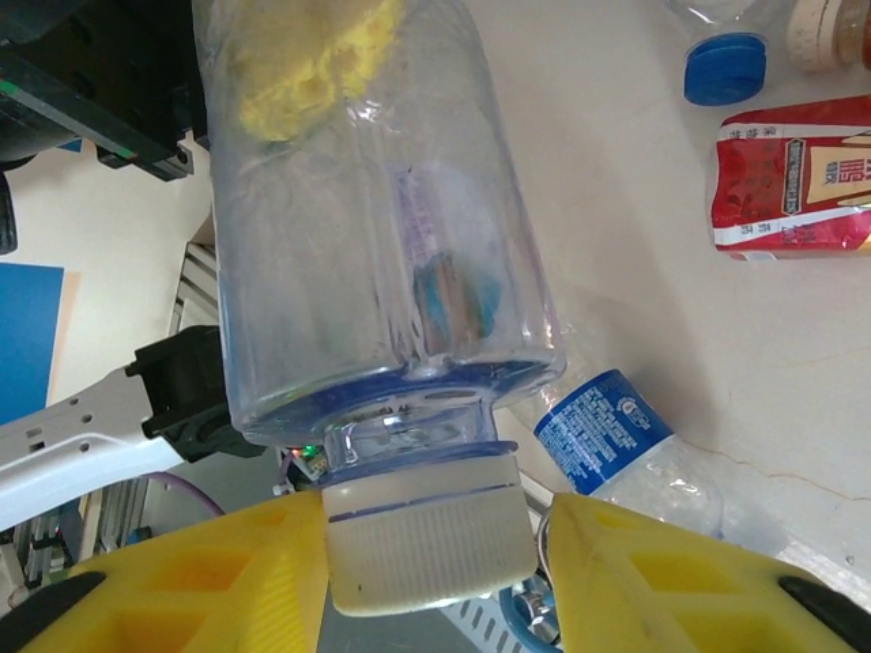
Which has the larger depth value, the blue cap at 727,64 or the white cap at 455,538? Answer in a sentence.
The blue cap is deeper.
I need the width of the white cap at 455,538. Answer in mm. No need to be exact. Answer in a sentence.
I'd say 20 mm.
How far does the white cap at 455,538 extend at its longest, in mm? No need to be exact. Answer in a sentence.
I make the white cap at 455,538 about 31 mm.
